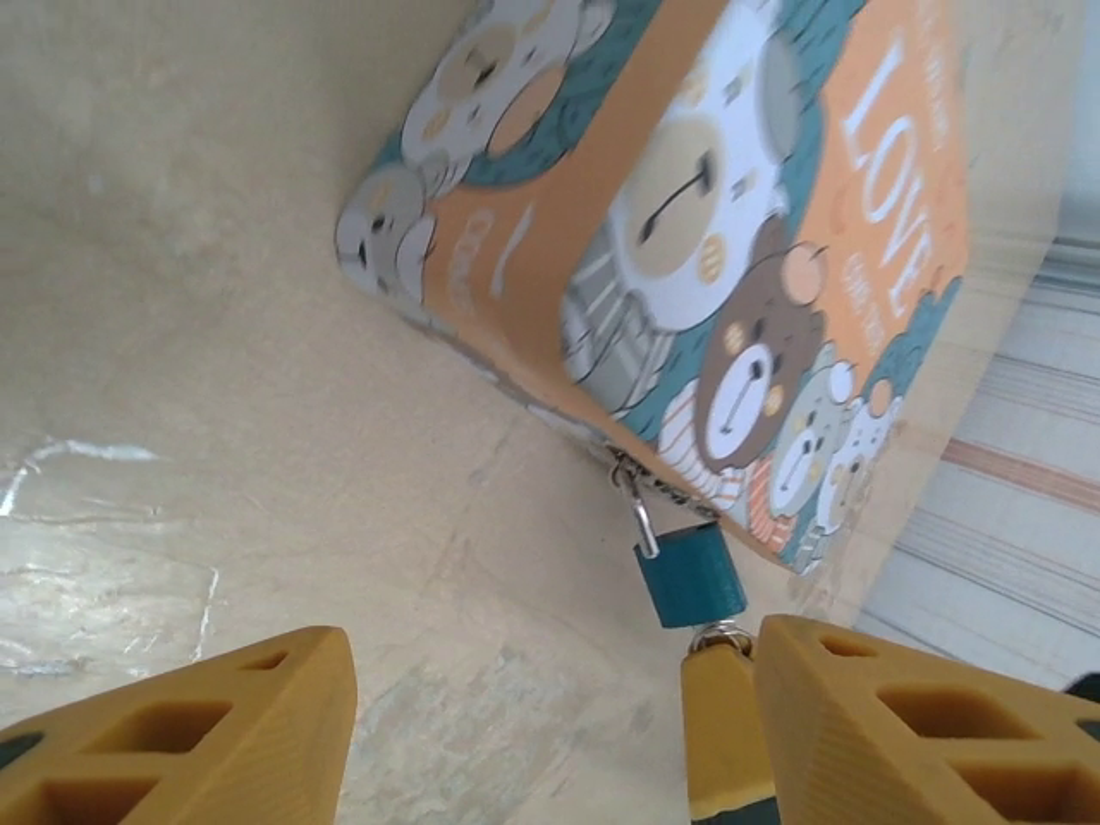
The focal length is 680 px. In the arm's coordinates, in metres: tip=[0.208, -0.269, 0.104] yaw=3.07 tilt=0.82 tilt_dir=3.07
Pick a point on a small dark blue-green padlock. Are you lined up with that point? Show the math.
Small dark blue-green padlock: at (690, 574)
Spot straight below the gripper: (257, 443)
Gap right in the image ≈ 0.083 m
Gap up in the image ≈ -0.051 m
Image right, in the arm's axes = (cos(yaw), sin(yaw)) = (cos(3.07), sin(3.07)) = (-0.997, 0.072)
Image up, in the arm's axes = (-sin(yaw), cos(yaw)) = (-0.072, -0.997)
Move = gap right · image right + gap up · image up = 0.083 · (-0.997, 0.072) + (-0.051) · (-0.072, -0.997) = (-0.079, 0.057) m
New position = tip + move = (0.208, -0.269) + (-0.079, 0.057) = (0.129, -0.212) m
Length of the move = √((-0.079)² + 0.057²) = 0.097 m
Lined up (within 0.02 m)? 0.097 ≥ 0.02, so no
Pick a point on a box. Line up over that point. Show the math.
Box: at (678, 215)
Spot straight below the gripper: (257, 443)
Gap right in the image ≈ 0.047 m
Gap up in the image ≈ 0.052 m
Image right, in the arm's axes = (cos(yaw), sin(yaw)) = (cos(3.07), sin(3.07)) = (-0.997, 0.072)
Image up, in the arm's axes = (-sin(yaw), cos(yaw)) = (-0.072, -0.997)
Move = gap right · image right + gap up · image up = 0.047 · (-0.997, 0.072) + 0.052 · (-0.072, -0.997) = (-0.051, -0.048) m
New position = tip + move = (0.208, -0.269) + (-0.051, -0.048) = (0.157, -0.317) m
Length of the move = √((-0.051)² + (-0.048)²) = 0.070 m
Already lined up (within 0.02 m)? 0.070 ≥ 0.02, so no
